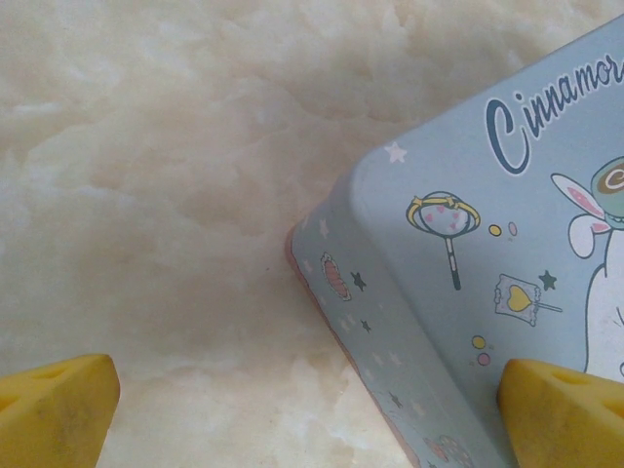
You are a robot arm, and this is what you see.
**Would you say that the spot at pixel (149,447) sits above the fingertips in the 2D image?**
No.

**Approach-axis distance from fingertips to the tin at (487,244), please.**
2.2 centimeters.

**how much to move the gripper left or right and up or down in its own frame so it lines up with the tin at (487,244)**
Right 4.8 centimeters, then up 2.6 centimeters.

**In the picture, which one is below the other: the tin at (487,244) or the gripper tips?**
The gripper tips.

